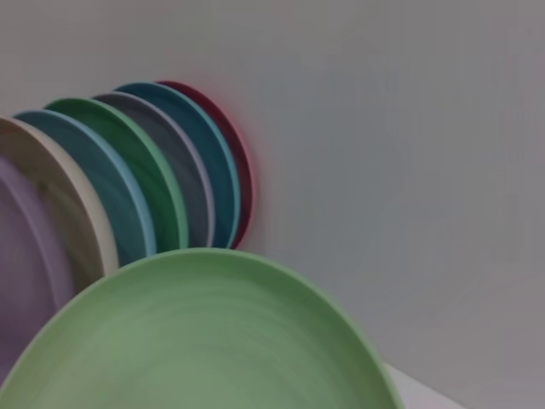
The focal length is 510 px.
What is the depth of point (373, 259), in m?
0.449
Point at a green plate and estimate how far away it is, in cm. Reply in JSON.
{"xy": [154, 175], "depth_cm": 37.5}
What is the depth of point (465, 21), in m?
0.356
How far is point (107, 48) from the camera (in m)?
0.541
